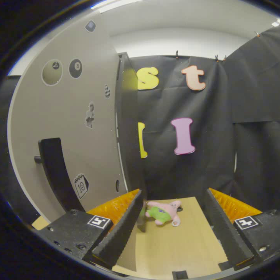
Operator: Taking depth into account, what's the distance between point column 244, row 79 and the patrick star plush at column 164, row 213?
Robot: roughly 113.9cm
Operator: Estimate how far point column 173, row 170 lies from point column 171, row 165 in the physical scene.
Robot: roughly 5.0cm
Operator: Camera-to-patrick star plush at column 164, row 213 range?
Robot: roughly 55.3cm
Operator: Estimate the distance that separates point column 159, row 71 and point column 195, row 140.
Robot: roughly 71.8cm
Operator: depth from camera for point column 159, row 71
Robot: roughly 89.1cm
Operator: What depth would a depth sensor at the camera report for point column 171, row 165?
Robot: roughly 91.9cm
